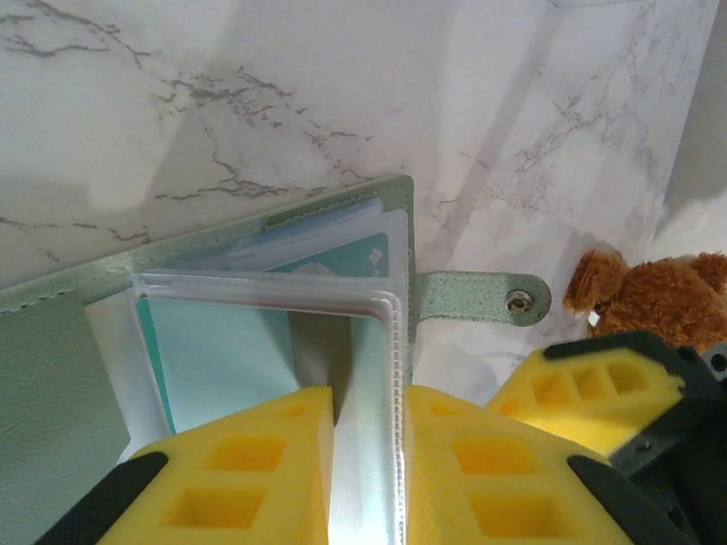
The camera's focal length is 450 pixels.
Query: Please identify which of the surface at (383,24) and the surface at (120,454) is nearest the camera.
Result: The surface at (120,454) is closest.
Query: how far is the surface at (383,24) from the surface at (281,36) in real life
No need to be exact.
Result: 4 centimeters or so.
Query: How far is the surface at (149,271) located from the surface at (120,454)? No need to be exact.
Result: It's about 4 centimeters.
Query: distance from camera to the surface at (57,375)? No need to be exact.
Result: Its depth is about 8 centimeters.
